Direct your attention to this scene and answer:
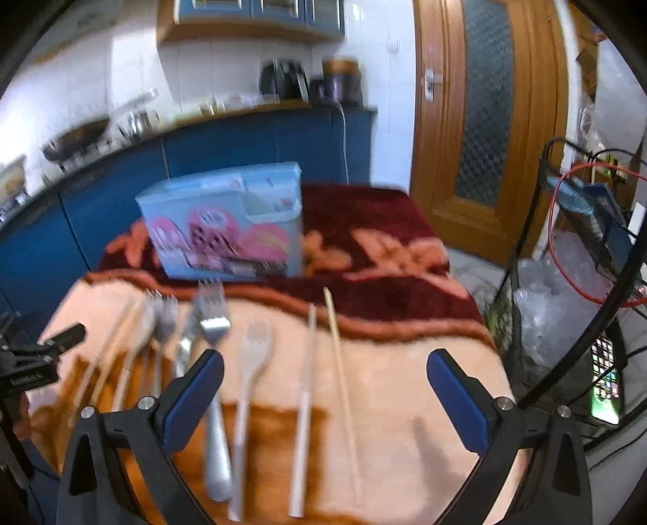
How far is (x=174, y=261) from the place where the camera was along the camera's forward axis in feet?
0.86

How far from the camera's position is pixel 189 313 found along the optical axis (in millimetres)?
223

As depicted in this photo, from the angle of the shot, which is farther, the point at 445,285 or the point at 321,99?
the point at 321,99

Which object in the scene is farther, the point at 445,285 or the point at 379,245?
the point at 379,245

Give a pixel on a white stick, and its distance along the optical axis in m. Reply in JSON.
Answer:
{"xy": [303, 388], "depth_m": 0.167}

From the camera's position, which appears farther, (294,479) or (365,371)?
(365,371)

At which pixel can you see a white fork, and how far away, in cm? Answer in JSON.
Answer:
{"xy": [249, 364], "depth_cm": 18.2}

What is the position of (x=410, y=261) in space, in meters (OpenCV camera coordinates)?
(0.108, -0.024, 0.299)

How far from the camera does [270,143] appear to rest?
0.90 meters

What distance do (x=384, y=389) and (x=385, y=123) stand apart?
1580 millimetres

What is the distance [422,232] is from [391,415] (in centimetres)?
27.0

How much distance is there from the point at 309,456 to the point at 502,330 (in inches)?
22.39

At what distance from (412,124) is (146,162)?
1.36m

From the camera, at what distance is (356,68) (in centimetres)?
106.6

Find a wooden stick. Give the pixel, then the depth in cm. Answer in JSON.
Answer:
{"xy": [342, 372], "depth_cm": 17.5}

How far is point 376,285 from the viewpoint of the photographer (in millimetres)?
251

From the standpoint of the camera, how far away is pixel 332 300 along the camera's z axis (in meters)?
0.24

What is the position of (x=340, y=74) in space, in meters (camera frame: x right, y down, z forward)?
(0.093, -1.185, 1.057)

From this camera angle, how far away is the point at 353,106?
116.2cm

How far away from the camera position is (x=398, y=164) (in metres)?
1.40
